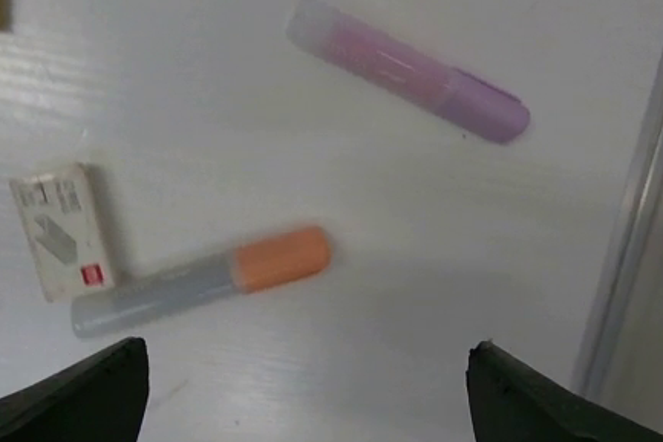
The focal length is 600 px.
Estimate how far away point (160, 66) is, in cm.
25.9
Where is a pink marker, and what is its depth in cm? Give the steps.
Position in the image: (326, 32)
Opposite edges: (293, 16), (524, 129)
Size in pixels = √((524 − 293)² + (129 − 16)²) = 257 px
Real size ≈ 11.9 cm
Depth = focal length × real size / size in pixels = 600 × 11.9 / 257 = 27.8 cm
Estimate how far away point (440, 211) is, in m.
0.298
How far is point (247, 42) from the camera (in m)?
0.263
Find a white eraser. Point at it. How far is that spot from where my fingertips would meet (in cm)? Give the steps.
Where the fingertips would meet: at (305, 354), depth ≈ 14.9 cm
White eraser: at (55, 201), depth ≈ 24.9 cm
Ahead = object depth − fingertip depth = 24.9 − 14.9 = 10.0 cm
Right of the fingertips ≈ -10.8 cm
Down from the fingertips ≈ -5.1 cm
Distance = √(ahead² + right² + down²) = √(10.0² + (-10.8)² + (-5.1)²) = 15.6 cm
